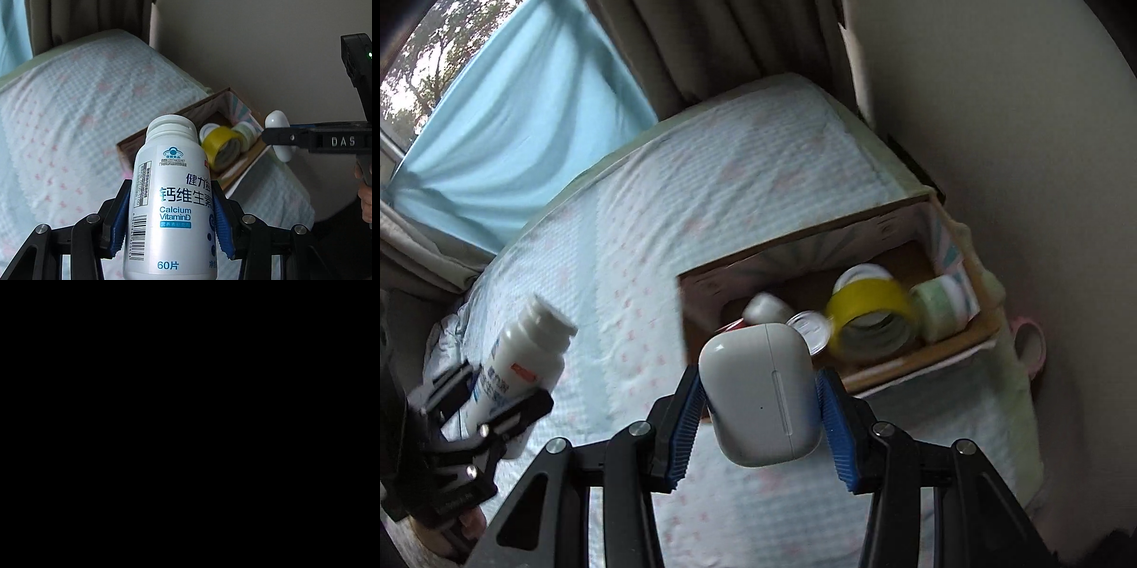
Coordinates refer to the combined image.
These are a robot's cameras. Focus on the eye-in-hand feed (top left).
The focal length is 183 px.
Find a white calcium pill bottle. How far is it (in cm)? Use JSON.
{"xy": [171, 202], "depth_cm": 8.4}
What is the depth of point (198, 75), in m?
0.792
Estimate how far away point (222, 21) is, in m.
0.549
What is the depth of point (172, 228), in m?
0.077
